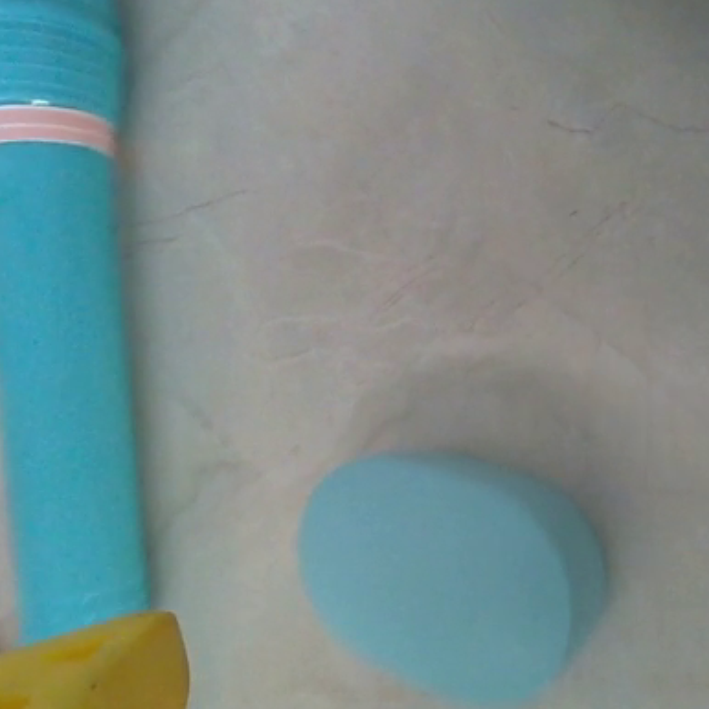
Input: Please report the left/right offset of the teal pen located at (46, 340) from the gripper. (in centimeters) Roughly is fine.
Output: It's 11 cm to the left.
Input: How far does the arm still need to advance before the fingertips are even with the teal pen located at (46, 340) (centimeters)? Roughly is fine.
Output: 10 cm.
